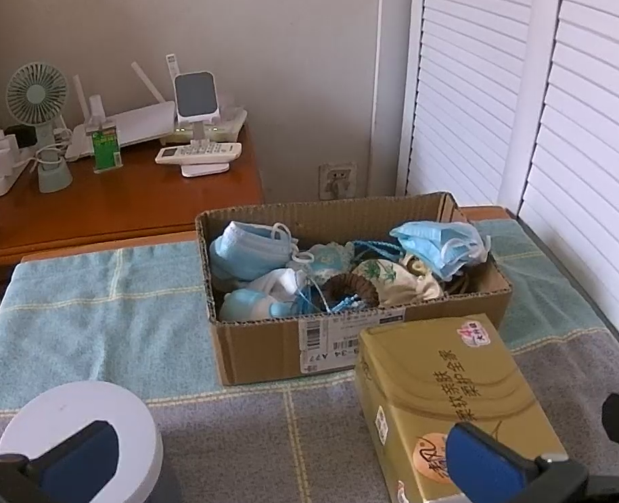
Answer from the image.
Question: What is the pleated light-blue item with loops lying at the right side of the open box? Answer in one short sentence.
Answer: It is a disposable face mask.

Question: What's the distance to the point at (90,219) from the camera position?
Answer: 66.6 centimetres.

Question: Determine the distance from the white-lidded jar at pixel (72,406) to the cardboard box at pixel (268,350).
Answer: 13.8 centimetres or so.

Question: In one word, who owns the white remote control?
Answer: Unknown; the photo can't show that.

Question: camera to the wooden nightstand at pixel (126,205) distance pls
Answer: I'd estimate 69.5 centimetres.

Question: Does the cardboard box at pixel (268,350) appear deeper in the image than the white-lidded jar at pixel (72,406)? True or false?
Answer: true

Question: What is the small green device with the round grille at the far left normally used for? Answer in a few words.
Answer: Blowing cool air

